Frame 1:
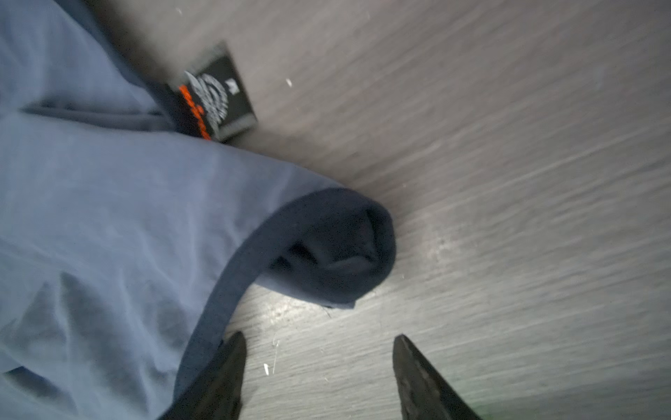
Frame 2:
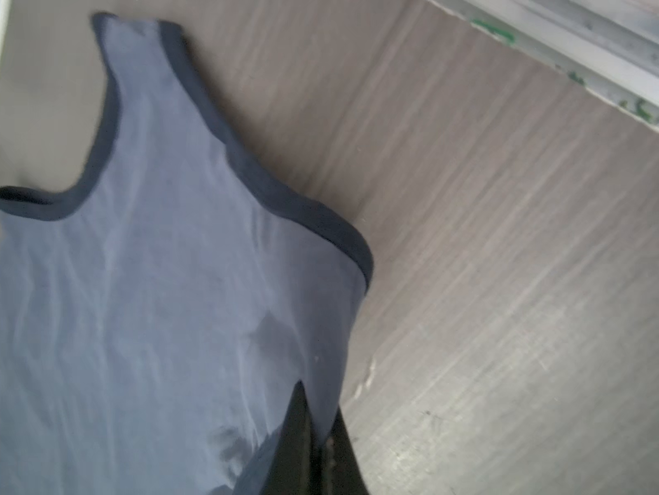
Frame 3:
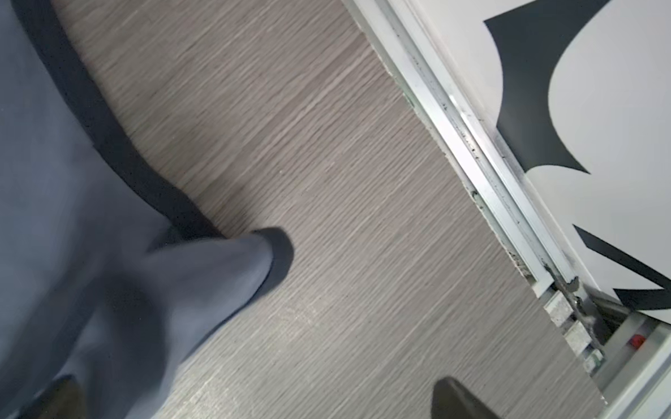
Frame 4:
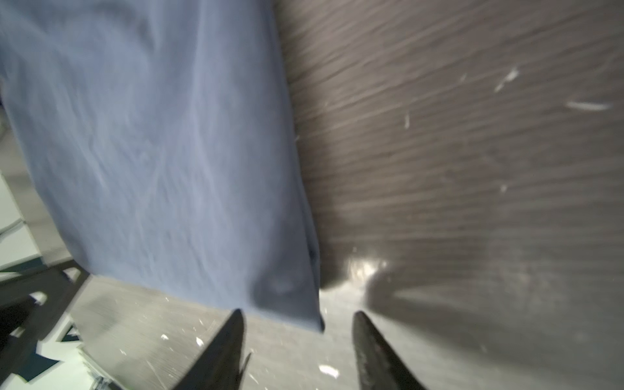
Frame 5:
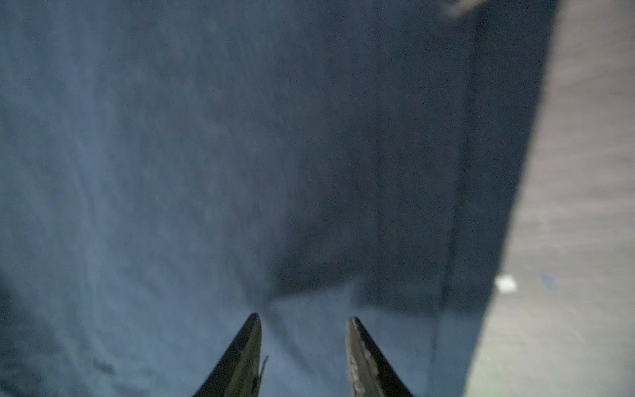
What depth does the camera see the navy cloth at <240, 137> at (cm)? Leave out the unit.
8.7
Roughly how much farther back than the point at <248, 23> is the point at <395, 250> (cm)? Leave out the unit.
2.1
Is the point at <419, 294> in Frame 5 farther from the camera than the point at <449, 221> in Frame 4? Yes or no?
yes
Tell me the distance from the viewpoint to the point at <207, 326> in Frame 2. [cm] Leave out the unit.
20.3
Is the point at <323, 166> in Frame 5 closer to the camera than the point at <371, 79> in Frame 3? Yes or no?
yes
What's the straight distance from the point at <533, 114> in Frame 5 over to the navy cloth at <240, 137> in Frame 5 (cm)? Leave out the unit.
9.4
